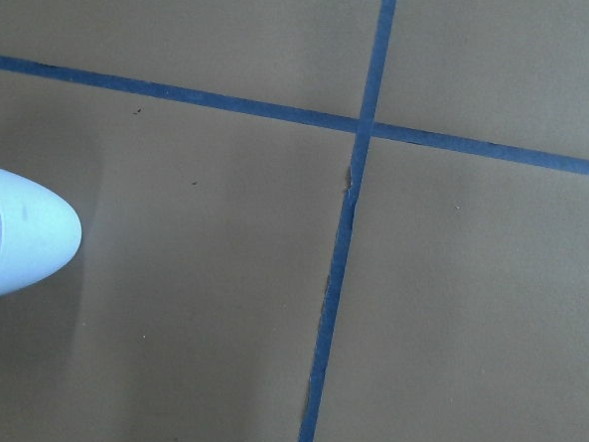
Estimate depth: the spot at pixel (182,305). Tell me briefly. Approximately 12.4 inches.
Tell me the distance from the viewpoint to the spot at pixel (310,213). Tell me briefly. Around 12.5 inches.
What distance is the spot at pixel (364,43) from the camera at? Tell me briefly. Maybe 12.6 inches.
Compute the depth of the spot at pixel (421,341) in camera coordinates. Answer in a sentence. The spot at pixel (421,341) sits about 12.3 inches away.
